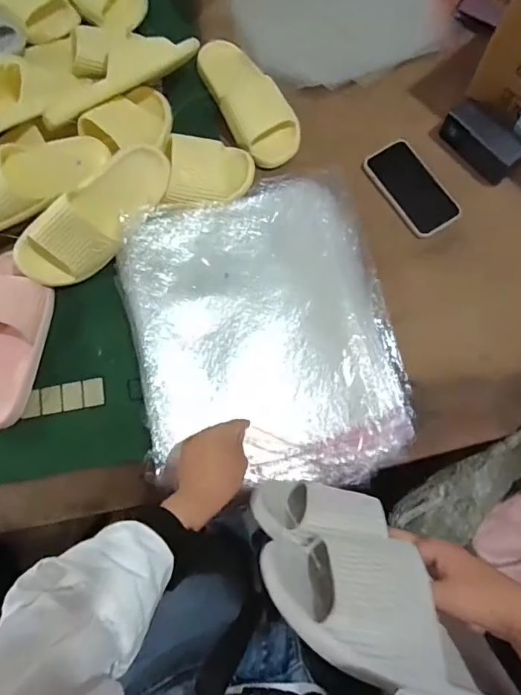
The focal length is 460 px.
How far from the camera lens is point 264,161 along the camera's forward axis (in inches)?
27.99

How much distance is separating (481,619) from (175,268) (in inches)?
20.46

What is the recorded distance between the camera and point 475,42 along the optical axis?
73.2cm

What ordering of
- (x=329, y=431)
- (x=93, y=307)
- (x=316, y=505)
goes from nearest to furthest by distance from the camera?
(x=316, y=505), (x=329, y=431), (x=93, y=307)

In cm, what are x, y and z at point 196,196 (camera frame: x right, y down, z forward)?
(-9.4, -22.3, 67.6)

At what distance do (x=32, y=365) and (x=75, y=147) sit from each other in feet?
1.057

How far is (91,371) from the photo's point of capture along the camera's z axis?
0.649 metres

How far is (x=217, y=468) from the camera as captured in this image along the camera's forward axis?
477mm

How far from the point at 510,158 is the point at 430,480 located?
0.477m

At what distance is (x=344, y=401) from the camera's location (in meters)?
0.608

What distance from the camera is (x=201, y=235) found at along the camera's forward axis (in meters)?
0.654

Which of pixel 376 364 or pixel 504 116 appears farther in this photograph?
pixel 504 116

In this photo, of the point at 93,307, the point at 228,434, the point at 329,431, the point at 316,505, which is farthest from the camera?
the point at 93,307

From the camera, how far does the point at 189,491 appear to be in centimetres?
45.4

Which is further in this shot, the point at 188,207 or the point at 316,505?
the point at 188,207

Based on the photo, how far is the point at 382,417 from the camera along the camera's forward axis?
1.965 ft

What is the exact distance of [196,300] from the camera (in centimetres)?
63.2

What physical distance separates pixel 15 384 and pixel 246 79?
57.8cm

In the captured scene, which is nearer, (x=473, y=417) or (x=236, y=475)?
(x=236, y=475)

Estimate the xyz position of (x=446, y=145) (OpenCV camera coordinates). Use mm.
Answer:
(287, -311, 702)

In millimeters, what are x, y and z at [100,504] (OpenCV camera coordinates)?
(-219, 216, 624)

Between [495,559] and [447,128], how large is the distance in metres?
0.665

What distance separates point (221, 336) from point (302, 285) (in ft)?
0.449
